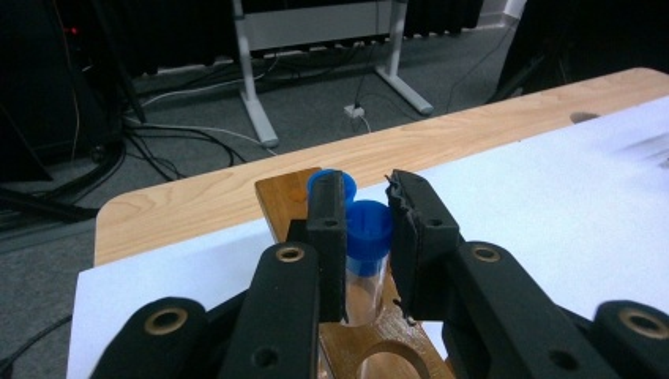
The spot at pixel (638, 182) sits 31.2 centimeters from the camera.
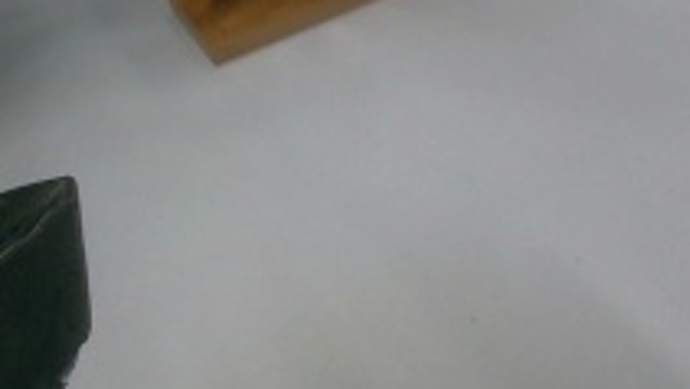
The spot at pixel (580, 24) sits 36.4 centimeters from the camera.
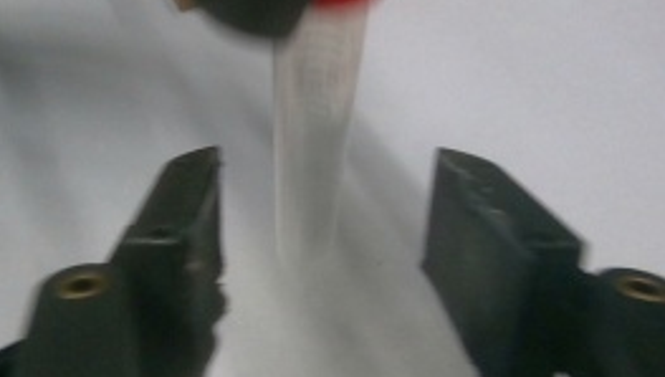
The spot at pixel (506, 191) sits 9.0 centimeters from the camera.
